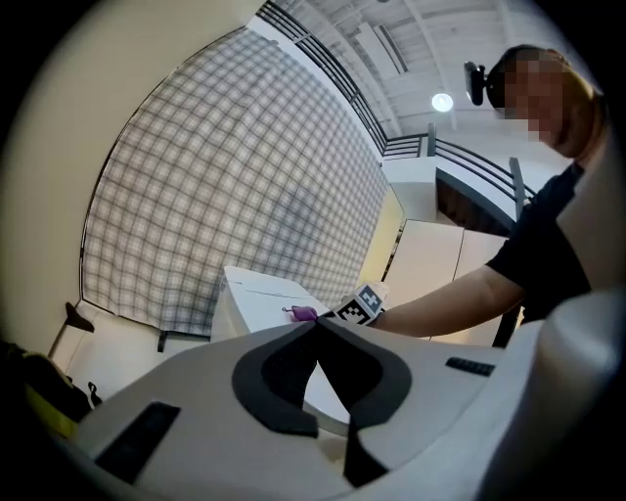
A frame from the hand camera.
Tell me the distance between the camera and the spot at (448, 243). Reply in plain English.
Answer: The z-distance from the camera to the spot at (448, 243) is 1.70 meters.
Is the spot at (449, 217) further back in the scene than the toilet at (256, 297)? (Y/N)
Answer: Y
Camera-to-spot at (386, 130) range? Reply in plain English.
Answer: The photo places the spot at (386, 130) at a depth of 3.50 meters.
